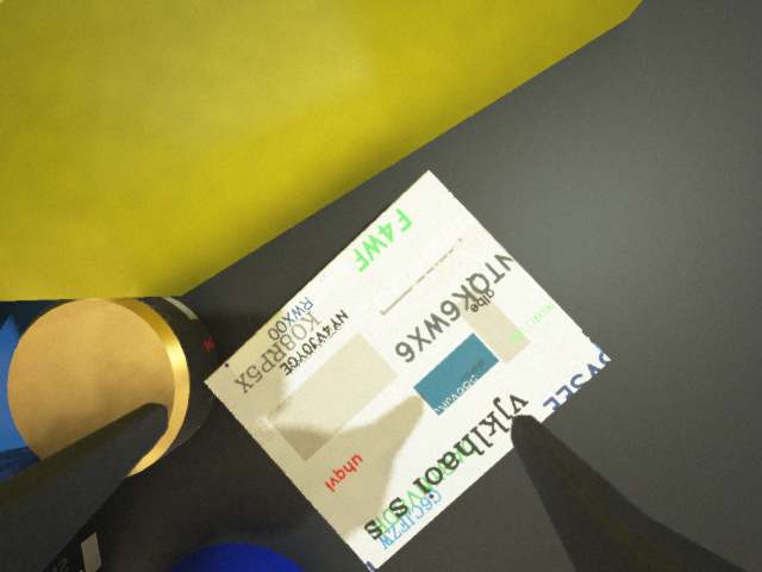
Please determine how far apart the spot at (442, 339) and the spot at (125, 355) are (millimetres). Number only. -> 136
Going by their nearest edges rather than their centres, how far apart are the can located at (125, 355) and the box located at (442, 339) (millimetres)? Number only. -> 11
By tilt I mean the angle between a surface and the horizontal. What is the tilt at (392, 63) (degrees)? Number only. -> 90
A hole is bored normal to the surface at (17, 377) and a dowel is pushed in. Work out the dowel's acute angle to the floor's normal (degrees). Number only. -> 0
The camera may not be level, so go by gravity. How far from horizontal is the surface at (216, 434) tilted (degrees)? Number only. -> 0
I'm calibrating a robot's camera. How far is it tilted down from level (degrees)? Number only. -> 86
